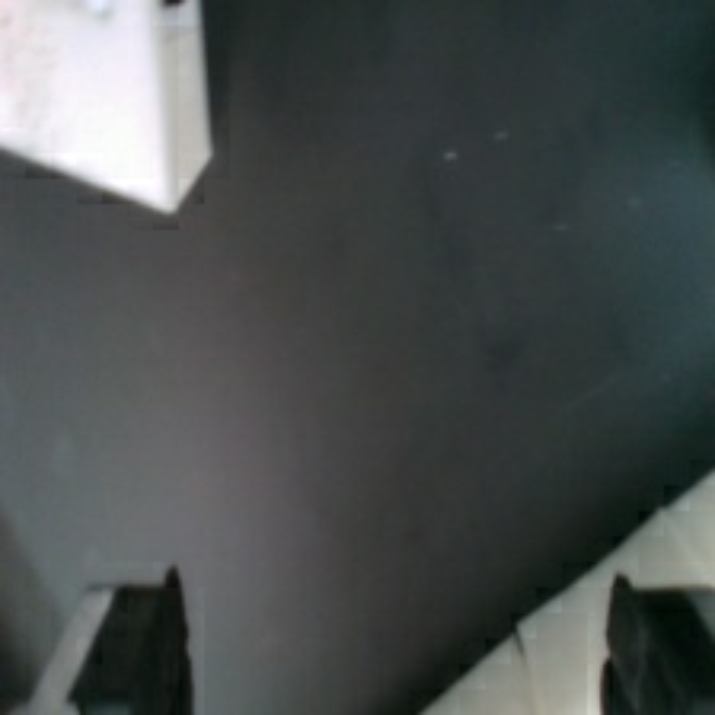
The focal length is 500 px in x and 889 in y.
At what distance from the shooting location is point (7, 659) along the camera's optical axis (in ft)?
0.52

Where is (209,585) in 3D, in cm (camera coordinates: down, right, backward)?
(4.1, -4.7, -15.6)

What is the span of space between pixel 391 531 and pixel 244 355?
0.177 ft

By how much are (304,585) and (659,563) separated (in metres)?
0.11

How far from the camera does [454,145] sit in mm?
133

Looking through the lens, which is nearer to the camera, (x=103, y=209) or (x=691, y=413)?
(x=103, y=209)

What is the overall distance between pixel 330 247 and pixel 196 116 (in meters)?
0.04

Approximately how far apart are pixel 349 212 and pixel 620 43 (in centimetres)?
7.4

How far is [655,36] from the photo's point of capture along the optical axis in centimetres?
13.1

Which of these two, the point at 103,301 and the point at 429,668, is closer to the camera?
the point at 103,301

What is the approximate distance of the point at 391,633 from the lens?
0.535 feet

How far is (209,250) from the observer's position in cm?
13.5

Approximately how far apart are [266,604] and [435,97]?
0.10 metres

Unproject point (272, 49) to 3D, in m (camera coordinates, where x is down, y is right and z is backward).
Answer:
(-0.043, -0.022, -0.126)

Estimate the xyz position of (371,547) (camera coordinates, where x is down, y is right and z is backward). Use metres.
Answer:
(0.034, 0.003, -0.156)

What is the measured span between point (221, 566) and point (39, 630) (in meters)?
0.06

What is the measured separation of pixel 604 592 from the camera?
0.16 meters

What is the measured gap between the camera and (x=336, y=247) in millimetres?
137

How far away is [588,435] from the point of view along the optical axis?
0.15 metres

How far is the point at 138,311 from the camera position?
13.8 cm

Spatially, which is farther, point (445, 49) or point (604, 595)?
point (604, 595)
